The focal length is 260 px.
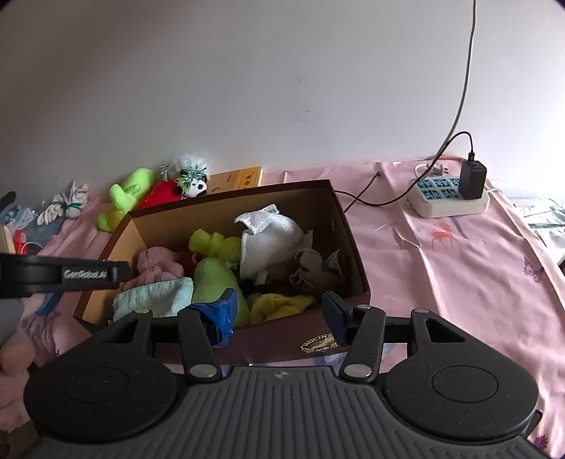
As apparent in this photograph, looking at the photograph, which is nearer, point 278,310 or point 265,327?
point 265,327

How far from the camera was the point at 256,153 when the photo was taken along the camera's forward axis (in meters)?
0.60

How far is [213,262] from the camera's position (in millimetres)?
329

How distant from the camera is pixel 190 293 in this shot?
0.27m

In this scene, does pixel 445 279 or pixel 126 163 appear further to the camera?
pixel 126 163

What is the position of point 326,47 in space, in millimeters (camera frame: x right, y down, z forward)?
(91, -376, 443)

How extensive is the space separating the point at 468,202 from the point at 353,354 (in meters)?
0.47

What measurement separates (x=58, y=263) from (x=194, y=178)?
0.46m

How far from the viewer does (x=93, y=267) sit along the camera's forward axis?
144 mm

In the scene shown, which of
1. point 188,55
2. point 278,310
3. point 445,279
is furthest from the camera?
point 188,55

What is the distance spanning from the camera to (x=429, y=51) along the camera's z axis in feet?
1.38

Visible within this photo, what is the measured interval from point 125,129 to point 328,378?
703 mm

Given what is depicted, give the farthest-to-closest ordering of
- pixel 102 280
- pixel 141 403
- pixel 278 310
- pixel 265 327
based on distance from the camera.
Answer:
pixel 278 310 > pixel 265 327 > pixel 102 280 > pixel 141 403

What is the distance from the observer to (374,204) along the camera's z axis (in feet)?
1.56

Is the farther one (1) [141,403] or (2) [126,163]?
(2) [126,163]

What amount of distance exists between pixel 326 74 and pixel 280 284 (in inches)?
17.18

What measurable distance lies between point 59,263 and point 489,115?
859 mm

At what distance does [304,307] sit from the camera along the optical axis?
0.28m

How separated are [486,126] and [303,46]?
0.53m

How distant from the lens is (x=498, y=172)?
0.59 m

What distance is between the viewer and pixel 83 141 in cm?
55.5

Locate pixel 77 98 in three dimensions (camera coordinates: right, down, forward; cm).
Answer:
(-54.4, -34.8, 47.3)

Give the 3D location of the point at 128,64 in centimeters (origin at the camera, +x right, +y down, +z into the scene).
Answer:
(-35.9, -38.3, 44.3)
